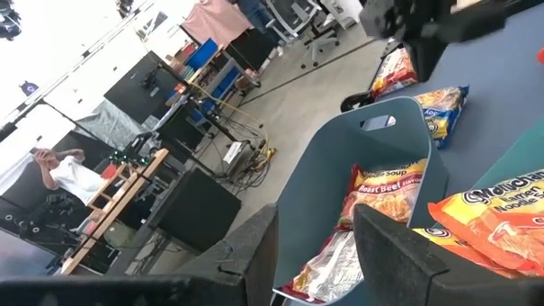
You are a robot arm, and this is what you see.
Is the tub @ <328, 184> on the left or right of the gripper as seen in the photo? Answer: Right.
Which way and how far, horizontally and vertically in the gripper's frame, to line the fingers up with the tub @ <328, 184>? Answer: Right: 5.0 cm, then down: 13.5 cm.
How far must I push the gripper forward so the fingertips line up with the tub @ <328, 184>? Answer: 33.6 cm.
